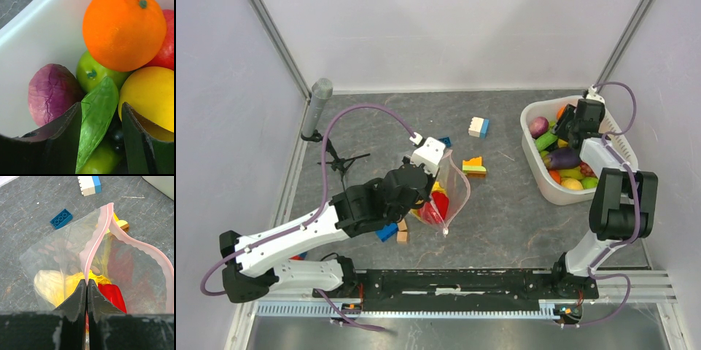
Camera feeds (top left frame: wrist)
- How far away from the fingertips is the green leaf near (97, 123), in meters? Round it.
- 0.02 m.
